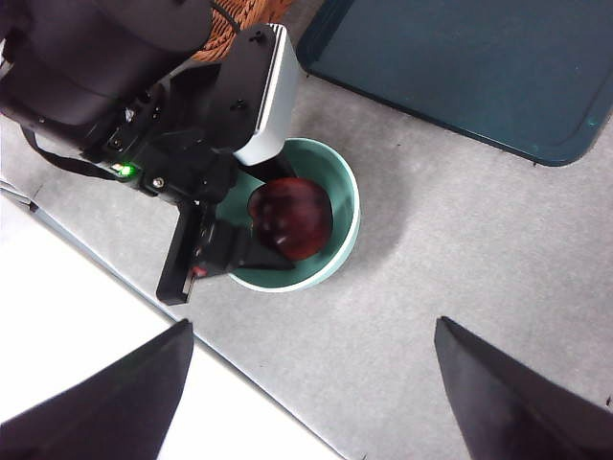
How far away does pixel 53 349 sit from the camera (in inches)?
16.28

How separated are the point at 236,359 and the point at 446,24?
1.102 feet

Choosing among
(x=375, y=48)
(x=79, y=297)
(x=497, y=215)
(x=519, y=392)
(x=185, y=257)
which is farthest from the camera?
(x=79, y=297)

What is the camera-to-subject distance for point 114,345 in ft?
1.289

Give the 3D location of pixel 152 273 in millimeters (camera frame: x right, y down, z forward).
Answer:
(-151, 42, 405)

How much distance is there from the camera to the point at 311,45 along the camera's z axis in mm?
415

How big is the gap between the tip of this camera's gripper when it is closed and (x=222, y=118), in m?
0.142

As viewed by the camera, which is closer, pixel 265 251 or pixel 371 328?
pixel 265 251

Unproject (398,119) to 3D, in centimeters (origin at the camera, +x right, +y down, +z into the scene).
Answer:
(7.2, -9.3, 36.7)

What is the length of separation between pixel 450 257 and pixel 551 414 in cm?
25.5

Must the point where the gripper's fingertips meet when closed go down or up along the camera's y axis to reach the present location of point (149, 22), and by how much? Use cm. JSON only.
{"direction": "up", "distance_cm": 10.6}

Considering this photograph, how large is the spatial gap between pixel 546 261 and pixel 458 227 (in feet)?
0.205

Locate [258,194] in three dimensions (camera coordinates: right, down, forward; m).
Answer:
(-0.040, -0.025, 0.311)

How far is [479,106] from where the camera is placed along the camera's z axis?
0.343 meters

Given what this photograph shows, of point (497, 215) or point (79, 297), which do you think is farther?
point (79, 297)

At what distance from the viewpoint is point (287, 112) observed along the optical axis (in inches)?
9.03

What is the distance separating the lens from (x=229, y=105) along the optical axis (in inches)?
8.80

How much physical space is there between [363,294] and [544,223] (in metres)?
0.139

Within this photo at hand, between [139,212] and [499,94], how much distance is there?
344 millimetres

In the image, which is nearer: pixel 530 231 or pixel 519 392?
pixel 519 392

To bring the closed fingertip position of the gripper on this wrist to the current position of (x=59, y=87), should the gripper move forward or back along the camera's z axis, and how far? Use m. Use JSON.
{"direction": "forward", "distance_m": 0.049}

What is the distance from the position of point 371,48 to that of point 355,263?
19.9 centimetres

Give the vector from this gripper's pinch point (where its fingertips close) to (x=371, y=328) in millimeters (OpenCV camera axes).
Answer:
(42, 45, 203)

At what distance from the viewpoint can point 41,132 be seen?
0.191m

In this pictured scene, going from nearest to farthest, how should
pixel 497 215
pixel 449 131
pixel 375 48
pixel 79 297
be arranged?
pixel 497 215, pixel 449 131, pixel 375 48, pixel 79 297

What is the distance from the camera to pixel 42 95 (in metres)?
0.174

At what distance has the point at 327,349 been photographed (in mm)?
332
